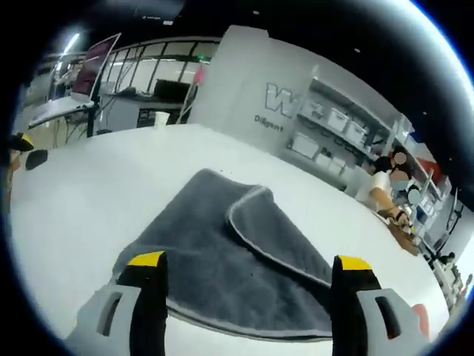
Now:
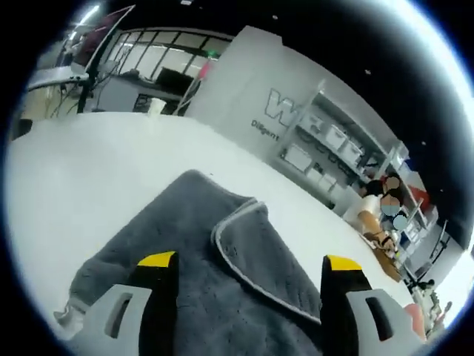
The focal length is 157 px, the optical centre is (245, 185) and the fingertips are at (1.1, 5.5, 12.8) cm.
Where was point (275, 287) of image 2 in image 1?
[284, 254]
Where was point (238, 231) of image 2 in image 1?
[246, 212]
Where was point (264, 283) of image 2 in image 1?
[273, 251]
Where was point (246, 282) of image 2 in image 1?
[258, 251]
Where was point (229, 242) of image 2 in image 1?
[240, 220]
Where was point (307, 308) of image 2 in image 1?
[312, 271]
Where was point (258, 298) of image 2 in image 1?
[268, 265]
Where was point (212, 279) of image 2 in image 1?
[228, 250]
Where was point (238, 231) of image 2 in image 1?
[246, 211]
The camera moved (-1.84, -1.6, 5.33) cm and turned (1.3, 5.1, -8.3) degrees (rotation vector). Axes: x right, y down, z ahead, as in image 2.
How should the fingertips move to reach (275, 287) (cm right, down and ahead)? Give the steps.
Match in image 1: (284, 254)
Lens distortion: too large to triangulate
Depth ≈ 17.6 cm
Right of the camera ≈ 4.0 cm
Down from the camera ≈ 13.8 cm
From the fingertips = (right, down, depth) - fingertips = (4.0, 13.8, 17.6) - (1.1, 5.5, 12.8) = (2.9, 8.3, 4.8) cm
Between the fingers? no
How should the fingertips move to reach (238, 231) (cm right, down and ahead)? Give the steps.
Match in image 1: (246, 212)
Lens distortion: too large to triangulate
Depth ≈ 21.9 cm
Right of the camera ≈ -1.1 cm
Down from the camera ≈ 6.7 cm
From the fingertips = (right, down, depth) - fingertips = (-1.1, 6.7, 21.9) - (1.1, 5.5, 12.8) = (-2.2, 1.2, 9.1) cm
Between the fingers? no
